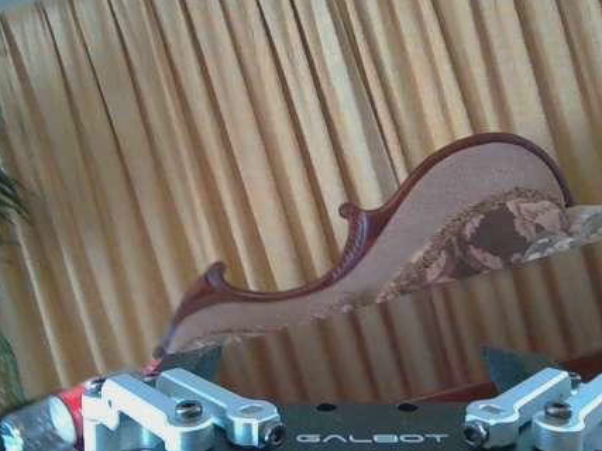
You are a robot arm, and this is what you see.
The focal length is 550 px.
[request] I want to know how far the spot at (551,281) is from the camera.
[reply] Roughly 75 centimeters from the viewpoint.
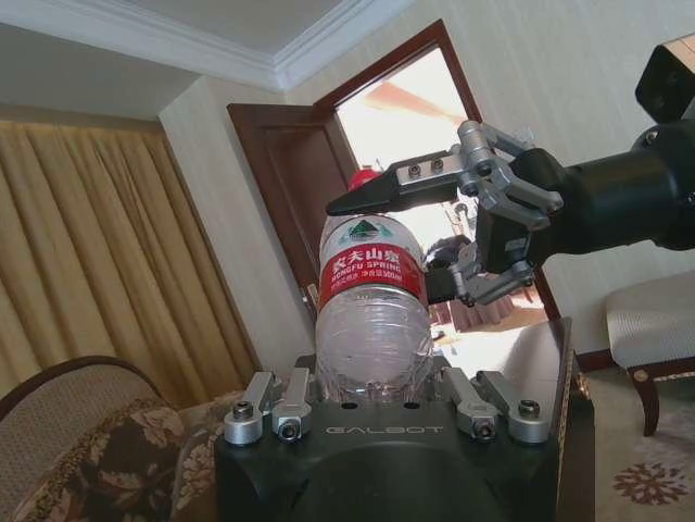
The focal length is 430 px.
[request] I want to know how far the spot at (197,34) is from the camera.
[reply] Roughly 227 centimeters from the viewpoint.
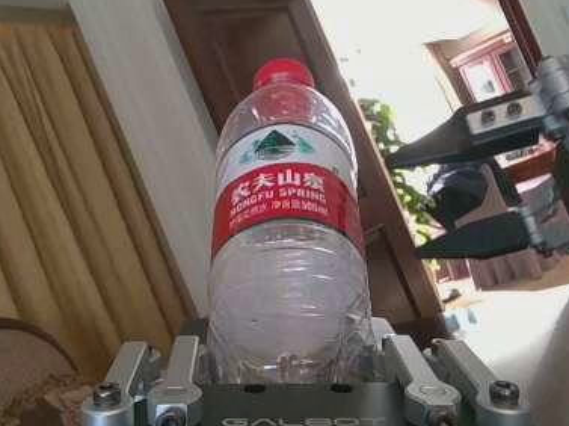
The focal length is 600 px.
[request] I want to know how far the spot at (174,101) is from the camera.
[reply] Roughly 235 centimeters from the viewpoint.
